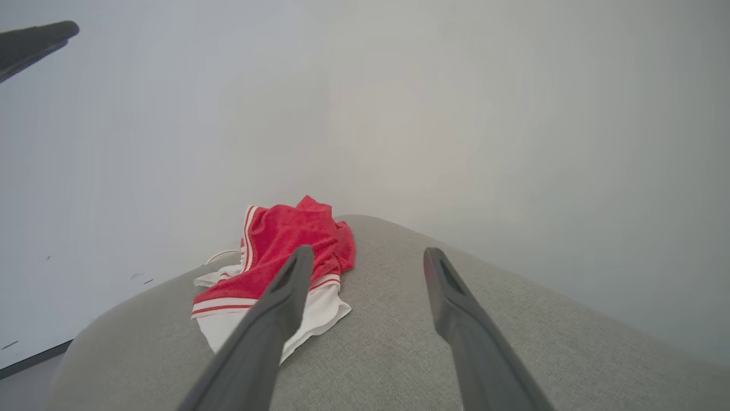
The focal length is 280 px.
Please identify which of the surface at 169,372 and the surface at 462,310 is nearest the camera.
the surface at 462,310
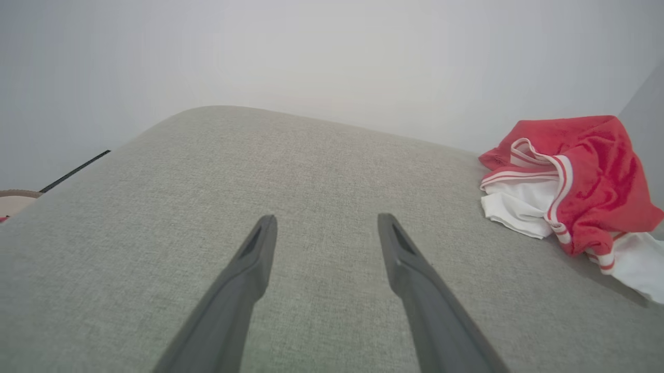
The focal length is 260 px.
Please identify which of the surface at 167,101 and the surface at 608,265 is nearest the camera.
the surface at 608,265
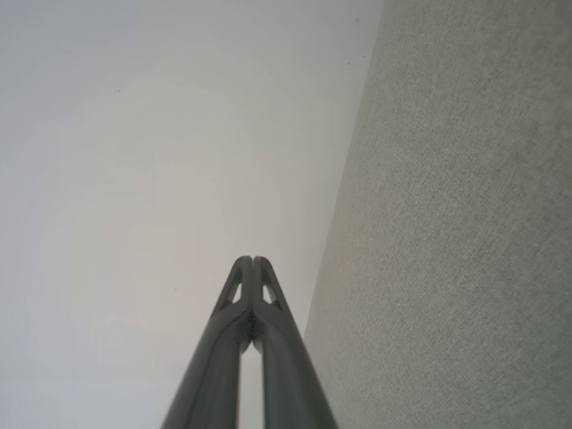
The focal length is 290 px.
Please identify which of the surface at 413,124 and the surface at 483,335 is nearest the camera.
the surface at 483,335
